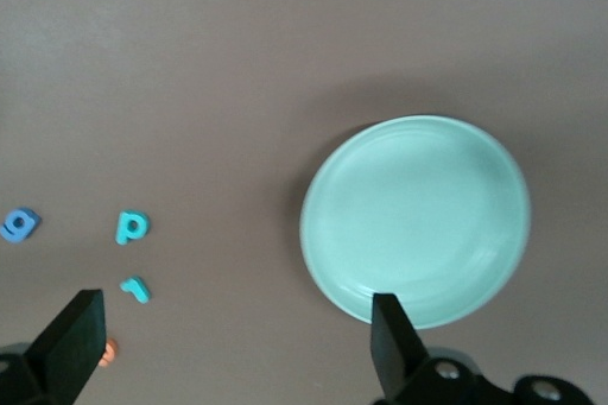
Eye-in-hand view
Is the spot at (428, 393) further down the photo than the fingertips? yes
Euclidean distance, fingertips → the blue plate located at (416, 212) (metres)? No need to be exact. roughly 0.29 meters
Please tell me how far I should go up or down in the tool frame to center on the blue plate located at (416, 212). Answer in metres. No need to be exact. down by 0.04 meters
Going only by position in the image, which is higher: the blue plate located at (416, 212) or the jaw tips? the blue plate located at (416, 212)
